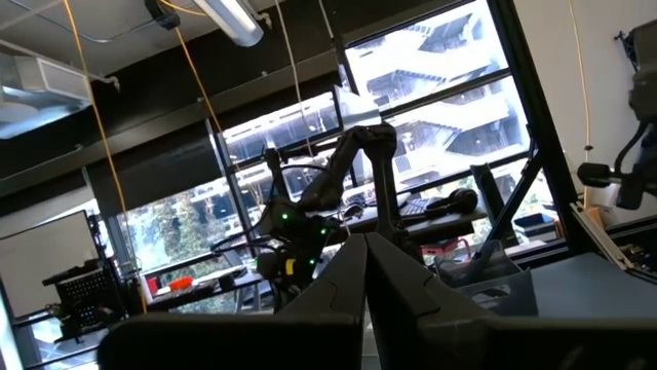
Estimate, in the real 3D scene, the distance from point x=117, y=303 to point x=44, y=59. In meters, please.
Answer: about 2.26 m
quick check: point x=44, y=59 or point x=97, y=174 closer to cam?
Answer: point x=44, y=59
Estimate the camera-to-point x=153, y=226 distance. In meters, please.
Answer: about 3.40 m
